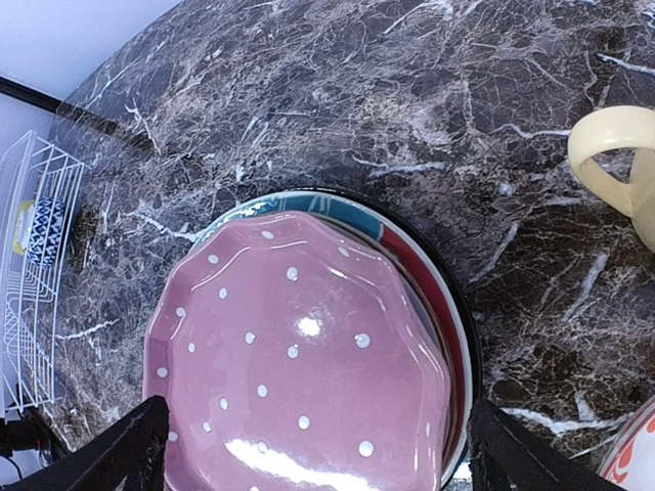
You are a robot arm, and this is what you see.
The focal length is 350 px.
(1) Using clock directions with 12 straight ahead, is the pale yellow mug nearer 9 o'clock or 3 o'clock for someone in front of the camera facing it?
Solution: 9 o'clock.
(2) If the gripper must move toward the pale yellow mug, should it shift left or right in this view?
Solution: Right.
